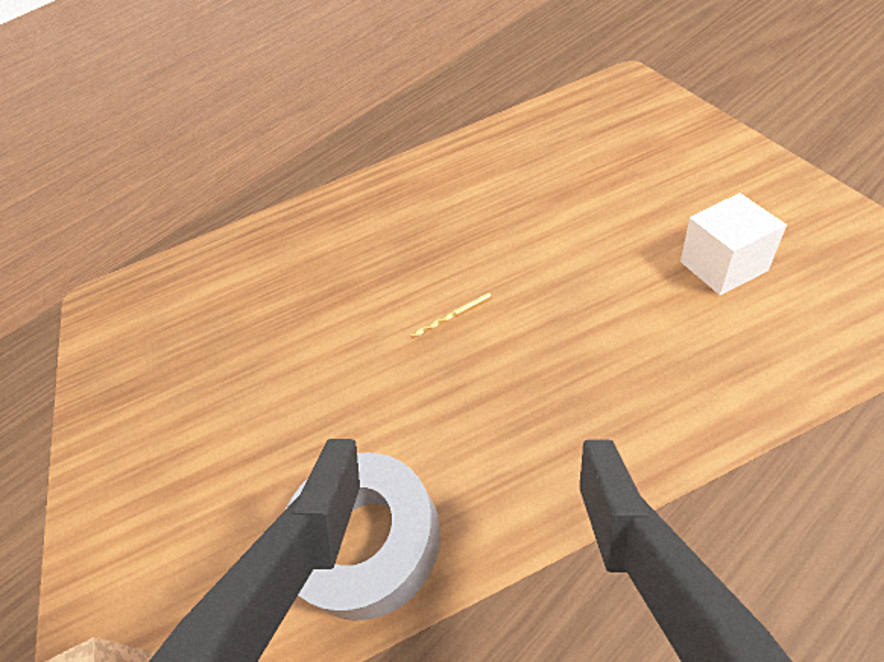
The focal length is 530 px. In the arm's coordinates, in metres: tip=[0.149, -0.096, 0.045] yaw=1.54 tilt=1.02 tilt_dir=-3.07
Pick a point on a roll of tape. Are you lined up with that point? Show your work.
Roll of tape: pixel (395, 561)
Where the gripper would land if lowered straight down: (497, 542)
Gap right in the picture ≈ -0.037 m
Gap up in the picture ≈ -0.012 m
Picture right, in the arm's axes = (cos(yaw), sin(yaw)) = (cos(1.54), sin(1.54)) = (0.031, 1.000)
Picture up, in the arm's axes = (-sin(yaw), cos(yaw)) = (-1.000, 0.031)
Move = gap right · picture right + gap up · picture up = -0.037 · (0.031, 1.000) + (-0.012) · (-1.000, 0.031) = (0.011, -0.037) m
Target = tip + move = (0.149, -0.096) + (0.011, -0.037) = (0.160, -0.133) m
Distance to move = √(0.011² + (-0.037)²) = 0.039 m
Lined up (within 0.02 m)? 0.039 ≥ 0.02, so no
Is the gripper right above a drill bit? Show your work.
Drill bit: pixel (453, 315)
Where the gripper would land if lowered straight down: (497, 542)
Gap right in the picture ≈ -0.020 m
Gap up in the picture ≈ 0.123 m
Picture right, in the arm's axes = (cos(yaw), sin(yaw)) = (cos(1.54), sin(1.54)) = (0.031, 1.000)
Picture up, in the arm's axes = (-sin(yaw), cos(yaw)) = (-1.000, 0.031)
Move = gap right · picture right + gap up · picture up = -0.020 · (0.031, 1.000) + 0.123 · (-1.000, 0.031) = (-0.124, -0.016) m
Target = tip + move = (0.149, -0.096) + (-0.124, -0.016) = (0.025, -0.112) m
Distance to move = √((-0.124)² + (-0.016)²) = 0.125 m
Lined up (within 0.02 m)? 0.125 ≥ 0.02, so no
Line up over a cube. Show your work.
Cube: pixel (731, 243)
Where the gripper would land if lowered straight down: (497, 542)
Gap right in the picture ≈ 0.117 m
Gap up in the picture ≈ 0.125 m
Picture right, in the arm's axes = (cos(yaw), sin(yaw)) = (cos(1.54), sin(1.54)) = (0.031, 1.000)
Picture up, in the arm's axes = (-sin(yaw), cos(yaw)) = (-1.000, 0.031)
Move = gap right · picture right + gap up · picture up = 0.117 · (0.031, 1.000) + 0.125 · (-1.000, 0.031) = (-0.121, 0.121) m
Target = tip + move = (0.149, -0.096) + (-0.121, 0.121) = (0.028, 0.025) m
Distance to move = √((-0.121)² + 0.121²) = 0.171 m
Lined up to begin with (within 0.02 m)? 0.171 ≥ 0.02, so no
